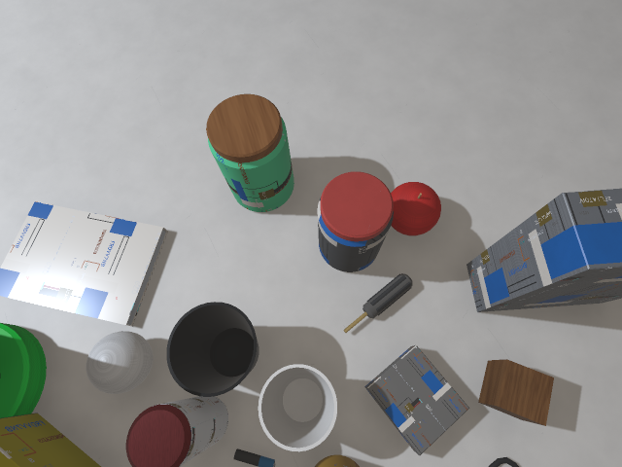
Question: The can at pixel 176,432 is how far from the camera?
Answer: 29.7 cm

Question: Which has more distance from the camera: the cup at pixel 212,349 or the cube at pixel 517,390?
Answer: the cup

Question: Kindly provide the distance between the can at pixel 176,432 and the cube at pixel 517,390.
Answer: 33.0 cm

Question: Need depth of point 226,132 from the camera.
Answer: 38.9 cm

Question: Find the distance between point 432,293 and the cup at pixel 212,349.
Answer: 28.0 cm

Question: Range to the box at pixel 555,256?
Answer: 29.7 cm

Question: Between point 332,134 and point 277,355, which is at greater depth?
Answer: point 332,134

